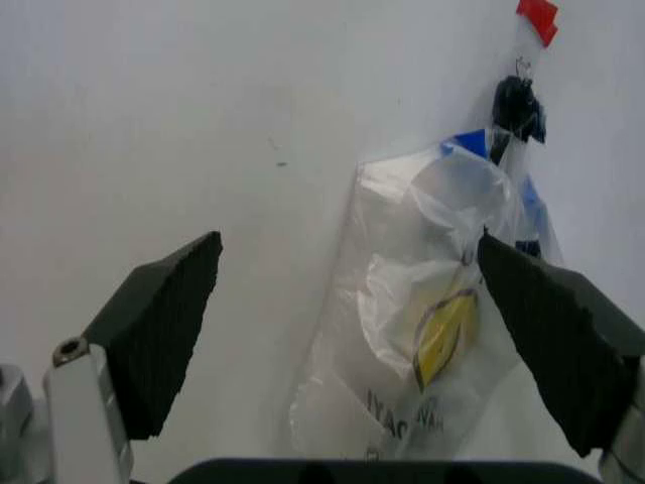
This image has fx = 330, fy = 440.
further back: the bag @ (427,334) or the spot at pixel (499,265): bag @ (427,334)
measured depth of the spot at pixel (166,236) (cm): 38.3
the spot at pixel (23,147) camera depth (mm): 341
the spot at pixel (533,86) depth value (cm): 40.5
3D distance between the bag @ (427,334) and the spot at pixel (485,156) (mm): 167
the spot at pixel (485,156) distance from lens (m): 0.372
